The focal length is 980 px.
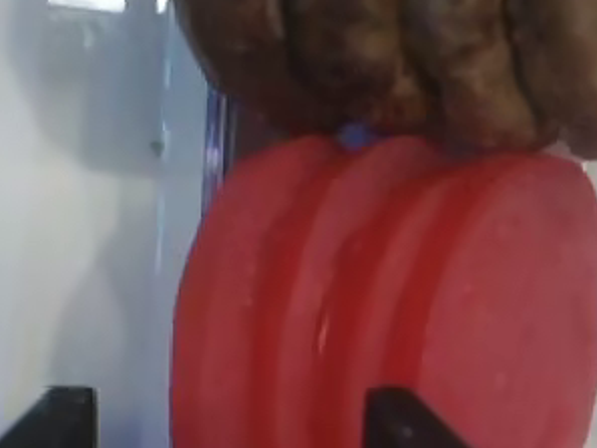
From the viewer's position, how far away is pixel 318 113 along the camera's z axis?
0.577 feet

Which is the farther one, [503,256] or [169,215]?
[169,215]

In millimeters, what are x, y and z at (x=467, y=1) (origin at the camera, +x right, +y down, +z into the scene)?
(27, -36, 163)

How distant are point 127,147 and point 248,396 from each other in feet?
0.246

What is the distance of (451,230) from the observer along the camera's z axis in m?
0.179

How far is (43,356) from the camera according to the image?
212 millimetres

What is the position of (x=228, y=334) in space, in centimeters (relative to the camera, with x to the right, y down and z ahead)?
(-1.2, 1.8, 16.1)

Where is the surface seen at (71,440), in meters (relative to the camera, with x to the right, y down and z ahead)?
(-0.024, 0.023, 0.100)

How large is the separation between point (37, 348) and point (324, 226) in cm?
7.9

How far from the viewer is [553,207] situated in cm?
20.3

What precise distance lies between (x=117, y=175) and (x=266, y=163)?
0.056 metres

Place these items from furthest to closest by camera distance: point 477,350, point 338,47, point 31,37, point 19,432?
point 31,37 → point 477,350 → point 338,47 → point 19,432

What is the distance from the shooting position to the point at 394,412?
0.358 ft

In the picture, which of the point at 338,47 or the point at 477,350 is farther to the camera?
the point at 477,350

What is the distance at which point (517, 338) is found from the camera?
199 mm

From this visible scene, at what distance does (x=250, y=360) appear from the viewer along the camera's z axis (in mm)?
164

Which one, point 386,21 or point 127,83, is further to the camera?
point 127,83

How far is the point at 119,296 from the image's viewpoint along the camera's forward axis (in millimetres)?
215

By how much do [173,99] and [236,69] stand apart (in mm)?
60

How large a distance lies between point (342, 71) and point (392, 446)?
0.077 metres

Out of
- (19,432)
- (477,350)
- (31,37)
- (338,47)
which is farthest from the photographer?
(31,37)

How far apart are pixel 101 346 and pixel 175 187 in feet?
0.128

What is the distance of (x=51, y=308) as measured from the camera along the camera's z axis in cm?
21.2
